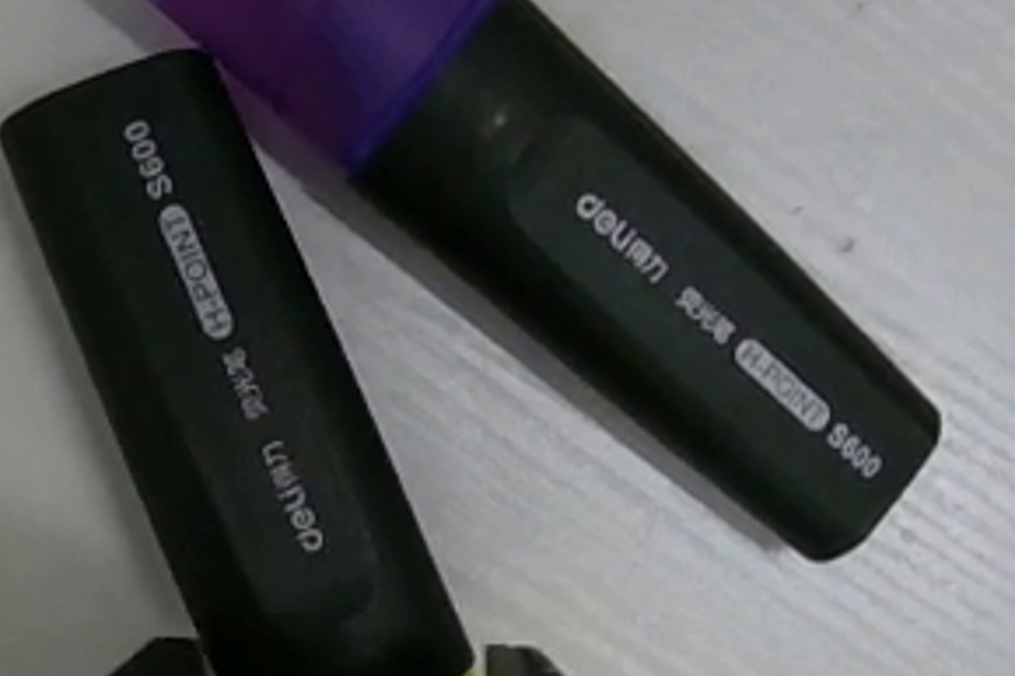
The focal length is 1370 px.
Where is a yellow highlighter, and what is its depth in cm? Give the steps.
Pixel: (250, 439)
Opposite edges: (174, 571), (396, 476)
Size in pixels = √((396 − 174)² + (571 − 476)²) = 241 px
Physical size ≈ 2.6 cm
Distance from the camera = focal length × physical size / size in pixels = 1370 × 2.6 / 241 = 14.8 cm
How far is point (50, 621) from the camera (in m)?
0.15
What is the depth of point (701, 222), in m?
0.15
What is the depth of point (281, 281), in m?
0.14
